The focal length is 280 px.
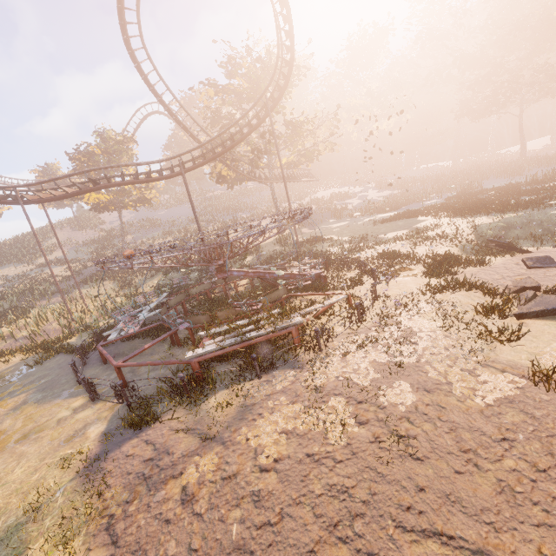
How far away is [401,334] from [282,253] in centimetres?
1589

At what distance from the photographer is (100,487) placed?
5477 mm

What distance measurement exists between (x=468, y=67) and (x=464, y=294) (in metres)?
56.1

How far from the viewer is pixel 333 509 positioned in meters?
4.10

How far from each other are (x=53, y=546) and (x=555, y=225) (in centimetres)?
2219

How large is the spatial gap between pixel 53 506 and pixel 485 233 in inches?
778

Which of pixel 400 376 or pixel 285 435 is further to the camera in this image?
pixel 400 376

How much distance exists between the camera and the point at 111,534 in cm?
457

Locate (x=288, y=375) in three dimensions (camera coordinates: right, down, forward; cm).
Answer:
(29, 260, 740)

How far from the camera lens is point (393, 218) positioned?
2706 centimetres

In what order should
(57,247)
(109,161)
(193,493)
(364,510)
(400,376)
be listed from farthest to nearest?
(57,247) → (109,161) → (400,376) → (193,493) → (364,510)

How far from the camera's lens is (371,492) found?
4188mm

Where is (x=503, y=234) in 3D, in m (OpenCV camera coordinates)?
(12.76, -2.43, 15.73)

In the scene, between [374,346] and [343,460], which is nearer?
[343,460]

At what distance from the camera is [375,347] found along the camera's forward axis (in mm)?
7777

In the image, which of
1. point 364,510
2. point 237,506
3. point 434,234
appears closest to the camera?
point 364,510

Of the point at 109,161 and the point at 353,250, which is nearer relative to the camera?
the point at 353,250

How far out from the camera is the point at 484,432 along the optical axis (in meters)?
5.00

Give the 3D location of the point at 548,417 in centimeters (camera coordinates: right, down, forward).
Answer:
(485, 250, 498)

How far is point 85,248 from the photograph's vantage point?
45594 millimetres

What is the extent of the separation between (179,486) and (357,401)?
3792 millimetres

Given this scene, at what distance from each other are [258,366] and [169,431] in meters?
2.70

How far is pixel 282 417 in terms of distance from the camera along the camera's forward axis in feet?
19.7
